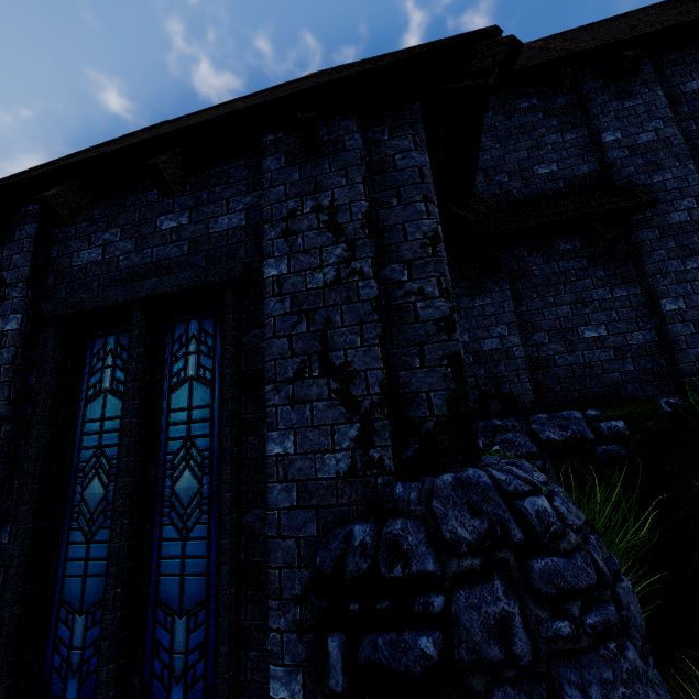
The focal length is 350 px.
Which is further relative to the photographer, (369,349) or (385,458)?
(369,349)

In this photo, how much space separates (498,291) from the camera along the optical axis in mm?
5560

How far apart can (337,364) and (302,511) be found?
1.08m

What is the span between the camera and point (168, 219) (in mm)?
3825

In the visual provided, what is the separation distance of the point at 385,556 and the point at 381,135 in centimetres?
354

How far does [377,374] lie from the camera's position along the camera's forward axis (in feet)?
8.56

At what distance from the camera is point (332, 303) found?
2848mm

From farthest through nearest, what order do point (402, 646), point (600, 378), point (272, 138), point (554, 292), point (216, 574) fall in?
point (554, 292), point (600, 378), point (272, 138), point (216, 574), point (402, 646)

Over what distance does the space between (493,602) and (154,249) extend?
165 inches

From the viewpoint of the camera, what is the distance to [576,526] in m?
2.02

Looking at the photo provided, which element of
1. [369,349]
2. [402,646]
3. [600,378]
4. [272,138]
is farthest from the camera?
[600,378]

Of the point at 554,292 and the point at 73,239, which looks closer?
the point at 73,239

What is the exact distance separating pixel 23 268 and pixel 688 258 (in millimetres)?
8520

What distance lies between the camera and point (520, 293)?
5677 millimetres

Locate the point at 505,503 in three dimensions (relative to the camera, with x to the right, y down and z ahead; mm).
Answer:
(934, 921, 2106)

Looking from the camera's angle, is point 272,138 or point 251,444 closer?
point 251,444

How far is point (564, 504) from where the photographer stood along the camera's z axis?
2116 millimetres

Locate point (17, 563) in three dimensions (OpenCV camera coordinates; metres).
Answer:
(-2.90, 1.86, 3.07)

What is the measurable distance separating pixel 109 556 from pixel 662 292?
283 inches

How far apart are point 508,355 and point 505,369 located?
223mm

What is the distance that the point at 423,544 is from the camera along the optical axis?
2.05 metres

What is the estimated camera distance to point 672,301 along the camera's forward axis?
4.94m

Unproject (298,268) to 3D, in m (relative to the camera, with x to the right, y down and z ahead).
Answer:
(-0.43, -0.70, 3.01)
